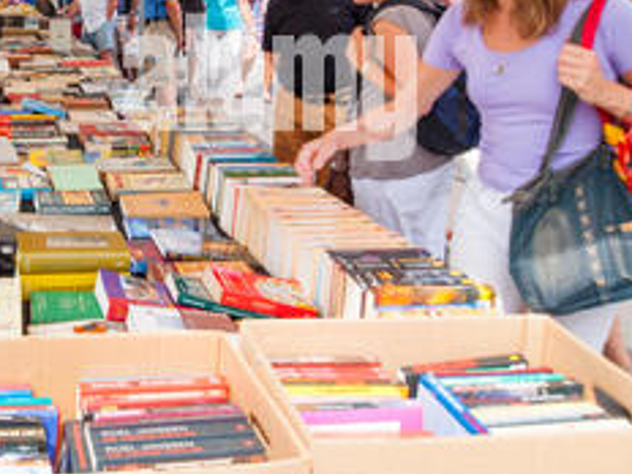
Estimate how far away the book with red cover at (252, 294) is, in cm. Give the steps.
Opposite edges: (201, 278), (317, 311)
Physical size ≈ 28.5 cm
Apparent size = sqrt((317 - 201)^2 + (311 - 278)^2) = 121 px
Focal length ≈ 970 px
Distance = focal length * physical size / apparent size = 970 * 28.5 / 121 = 228.5 cm
